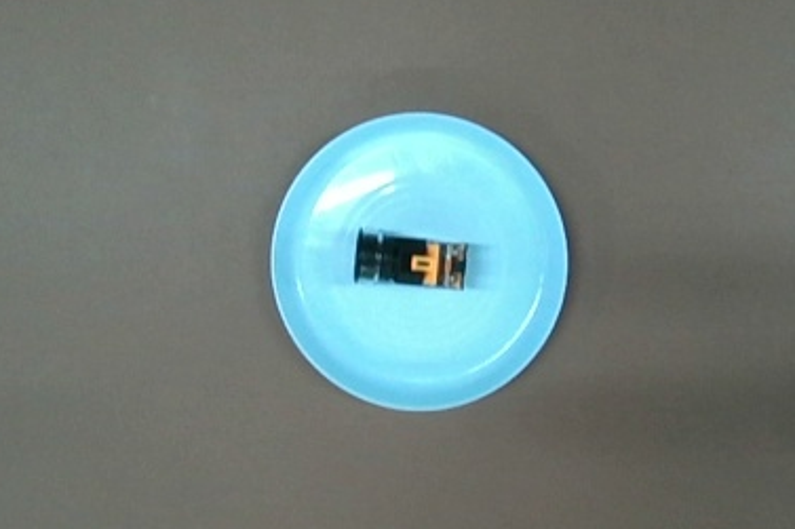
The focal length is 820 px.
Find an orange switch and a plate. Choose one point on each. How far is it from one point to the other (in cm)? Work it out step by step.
Orange switch: pixel (416, 260), depth ≈ 49.0 cm
Plate: pixel (338, 342), depth ≈ 53.1 cm
Offset in the image plane ≈ 7.3 cm
Depth offset = 53.1 - 49.0 = 4.1 cm
Total distance = √(offset in the image plane² + depth offset²) = √(7.3² + 4.1²) = 8.4 cm
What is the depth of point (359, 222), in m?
0.523
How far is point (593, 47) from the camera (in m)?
0.510
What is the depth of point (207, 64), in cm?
51.6
